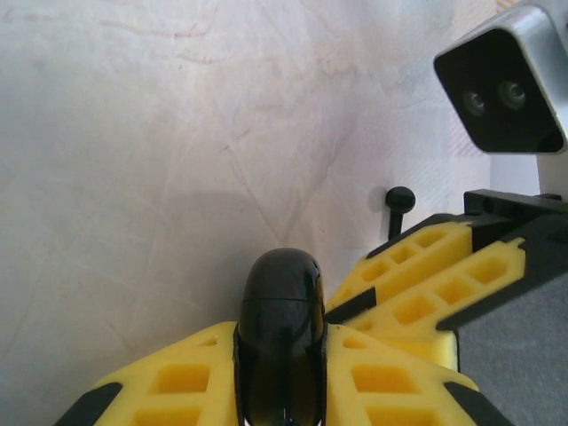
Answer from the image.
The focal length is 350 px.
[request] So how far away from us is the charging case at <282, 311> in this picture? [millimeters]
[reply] 77 millimeters
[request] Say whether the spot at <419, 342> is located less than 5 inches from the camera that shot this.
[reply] Yes
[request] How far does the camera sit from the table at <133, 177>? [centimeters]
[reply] 8 centimeters
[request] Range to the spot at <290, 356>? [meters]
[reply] 0.07 meters
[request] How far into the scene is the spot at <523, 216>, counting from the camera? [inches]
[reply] 5 inches
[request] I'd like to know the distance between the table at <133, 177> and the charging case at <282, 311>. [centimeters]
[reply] 5 centimeters
